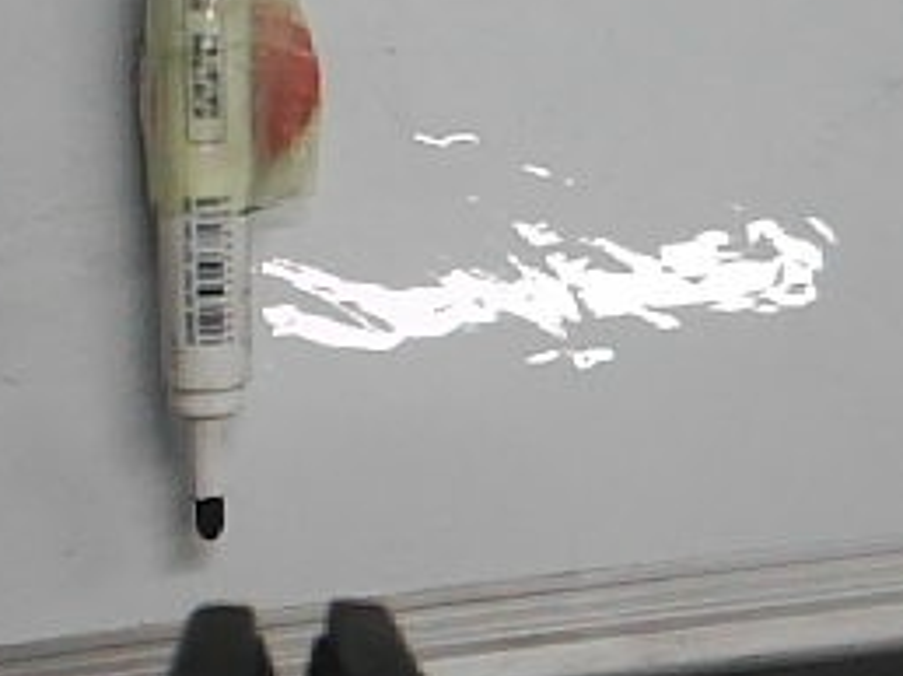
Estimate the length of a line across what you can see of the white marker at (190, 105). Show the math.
Real size ≈ 1.7 cm
Endpoints: (145, 105), (250, 105)
Apparent size = 250 - 145 = 105 px
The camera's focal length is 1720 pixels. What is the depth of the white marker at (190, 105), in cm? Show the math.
Depth = focal length · real size / apparent size = 1720 · 1.7 / 105 = 27.8 cm
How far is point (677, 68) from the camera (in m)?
0.30
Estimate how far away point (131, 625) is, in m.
0.29
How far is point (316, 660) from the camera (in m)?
0.10
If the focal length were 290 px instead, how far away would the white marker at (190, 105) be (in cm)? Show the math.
Depth = focal length · real size / apparent size = 290 · 1.7 / 105 = 4.7 cm
